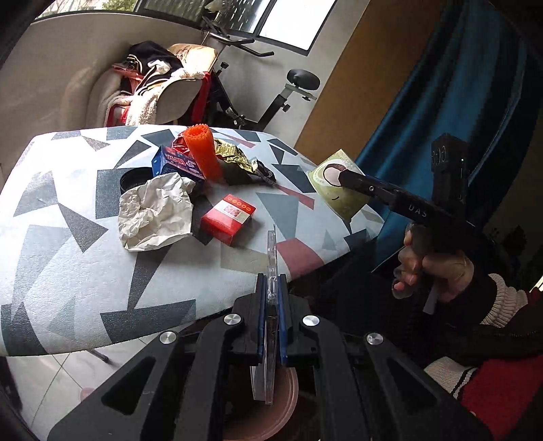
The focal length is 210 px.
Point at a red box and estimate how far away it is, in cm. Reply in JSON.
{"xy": [223, 221], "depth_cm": 30.7}
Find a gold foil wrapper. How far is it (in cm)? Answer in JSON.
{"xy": [229, 152], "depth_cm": 44.2}
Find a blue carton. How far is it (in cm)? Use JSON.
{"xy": [168, 159], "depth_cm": 29.3}
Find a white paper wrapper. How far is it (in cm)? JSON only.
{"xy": [155, 212], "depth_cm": 24.6}
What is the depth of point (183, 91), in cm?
80.3
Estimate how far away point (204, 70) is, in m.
0.895
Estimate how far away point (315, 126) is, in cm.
83.4
